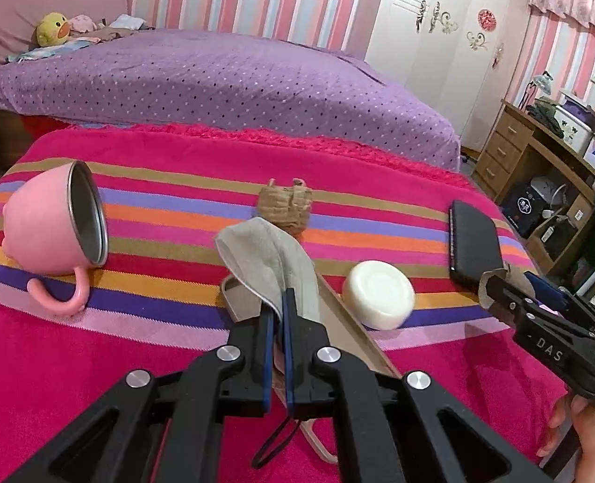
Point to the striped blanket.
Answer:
(44,374)

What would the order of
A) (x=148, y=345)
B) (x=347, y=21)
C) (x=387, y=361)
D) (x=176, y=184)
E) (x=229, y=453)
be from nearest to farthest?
(x=229, y=453) → (x=148, y=345) → (x=387, y=361) → (x=176, y=184) → (x=347, y=21)

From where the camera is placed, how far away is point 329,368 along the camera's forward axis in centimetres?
7.5

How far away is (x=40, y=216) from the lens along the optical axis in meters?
0.122

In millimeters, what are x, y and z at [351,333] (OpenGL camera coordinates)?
(38, -64, -193)

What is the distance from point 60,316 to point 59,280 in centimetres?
3.2

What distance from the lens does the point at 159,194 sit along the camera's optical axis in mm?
240

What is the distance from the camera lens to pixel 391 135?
0.903 m

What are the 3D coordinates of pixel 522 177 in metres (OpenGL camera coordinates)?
(1.684, 0.440, -1.626)

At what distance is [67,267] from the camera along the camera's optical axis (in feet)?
0.464

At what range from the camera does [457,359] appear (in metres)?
0.196

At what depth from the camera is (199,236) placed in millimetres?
223

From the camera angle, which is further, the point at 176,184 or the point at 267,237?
the point at 176,184

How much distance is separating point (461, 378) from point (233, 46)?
1.522 metres

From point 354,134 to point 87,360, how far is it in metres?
0.930

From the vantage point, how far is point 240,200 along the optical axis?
262 millimetres

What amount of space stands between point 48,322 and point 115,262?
71 mm

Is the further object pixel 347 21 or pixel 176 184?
pixel 347 21
